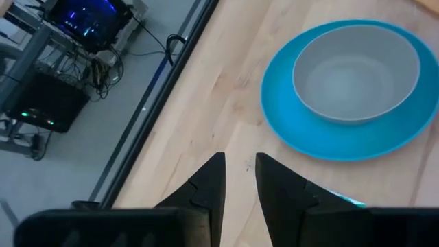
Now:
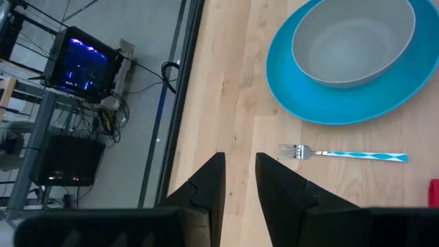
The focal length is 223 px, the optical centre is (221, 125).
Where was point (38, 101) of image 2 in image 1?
[31, 31]
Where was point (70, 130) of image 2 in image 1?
[58, 72]
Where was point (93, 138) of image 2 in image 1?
[79, 88]
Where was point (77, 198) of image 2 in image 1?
[47, 142]
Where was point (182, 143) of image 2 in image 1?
[160, 124]
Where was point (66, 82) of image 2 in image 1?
[66, 22]
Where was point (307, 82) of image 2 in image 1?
[298, 104]
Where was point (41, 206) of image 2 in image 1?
[7, 138]
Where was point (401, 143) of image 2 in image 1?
[365, 191]
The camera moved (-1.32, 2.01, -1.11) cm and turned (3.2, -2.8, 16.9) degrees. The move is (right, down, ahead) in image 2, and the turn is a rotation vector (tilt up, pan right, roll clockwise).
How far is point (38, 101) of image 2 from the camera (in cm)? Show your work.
In image 1: (31, 31)
Lens distortion: small
Corrected for the turn = (31, 31) rotated by (-3.2, 2.8, -16.9) degrees = (35, 103)
Parallax in x = 35 - 38 = -3 px, too small to triangulate
Depth by eye ≈ 231.2 cm
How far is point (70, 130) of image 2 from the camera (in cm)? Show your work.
In image 1: (58, 72)
Lens distortion: small
Corrected for the turn = (58, 72) rotated by (-3.2, 2.8, -16.9) degrees = (69, 132)
Parallax in y = 132 - 130 = 2 px, too small to triangulate
Depth by eye ≈ 241.9 cm
